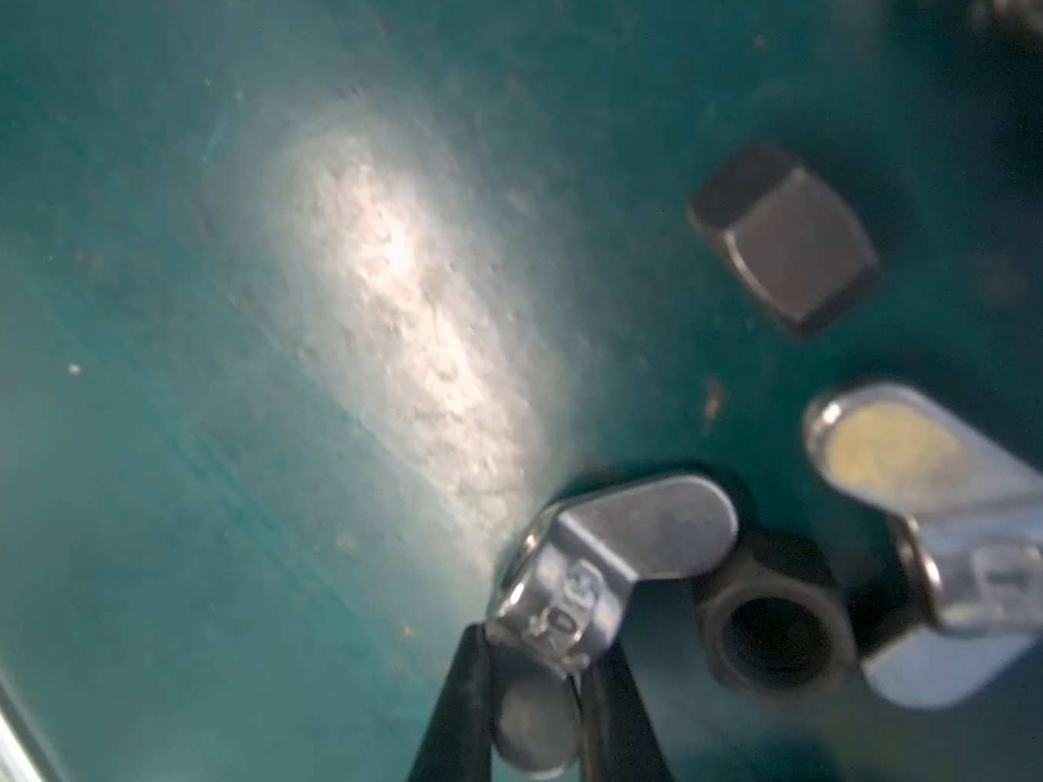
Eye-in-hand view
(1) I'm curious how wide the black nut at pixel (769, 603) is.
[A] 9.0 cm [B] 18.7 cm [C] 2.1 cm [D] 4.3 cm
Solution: C
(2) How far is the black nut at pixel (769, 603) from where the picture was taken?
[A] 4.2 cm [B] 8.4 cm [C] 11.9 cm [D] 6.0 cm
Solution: B
